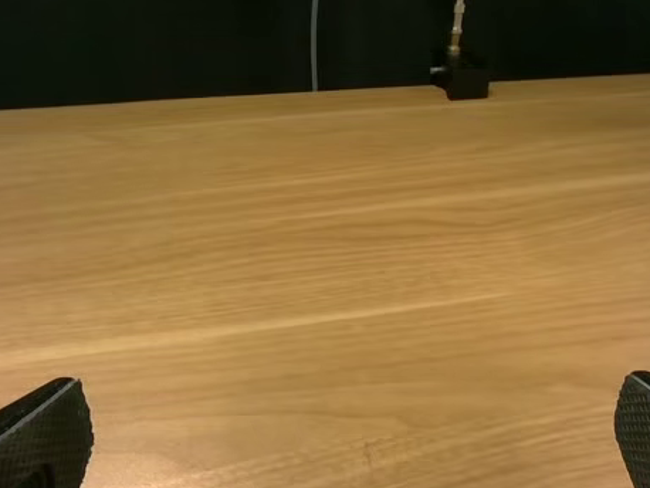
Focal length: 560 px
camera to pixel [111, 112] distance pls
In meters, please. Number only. 0.551
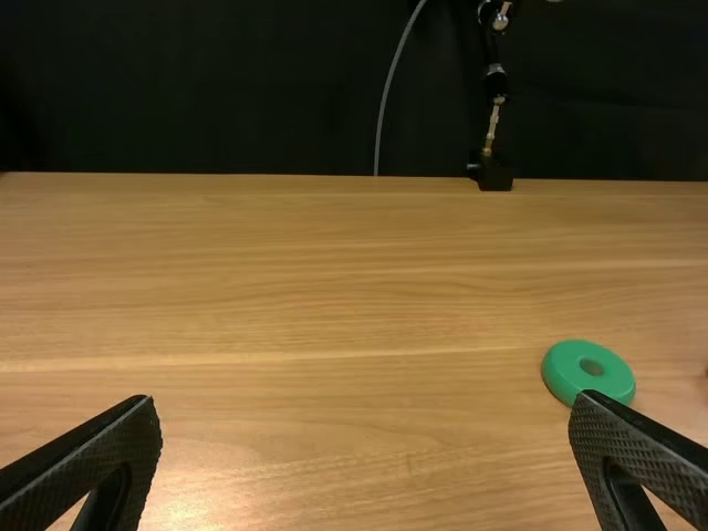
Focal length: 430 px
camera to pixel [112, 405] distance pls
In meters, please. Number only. 0.262
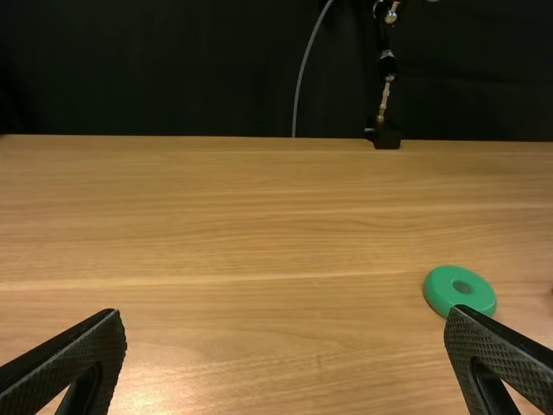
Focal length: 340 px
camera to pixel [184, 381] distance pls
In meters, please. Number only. 0.223
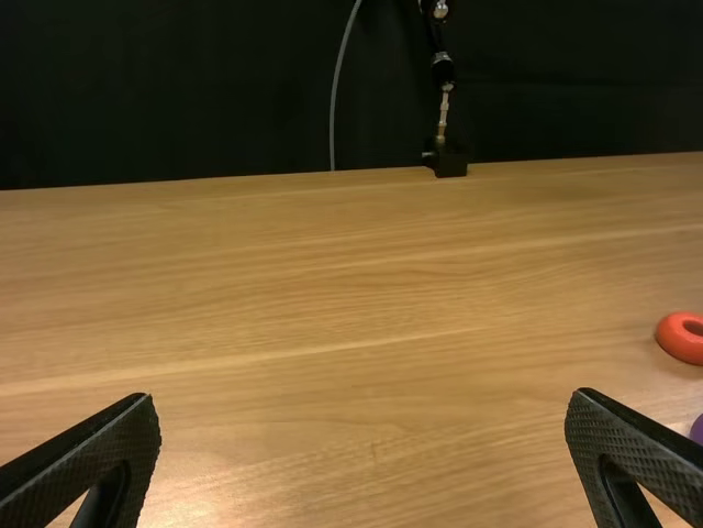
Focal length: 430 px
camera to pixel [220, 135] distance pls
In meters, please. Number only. 0.630
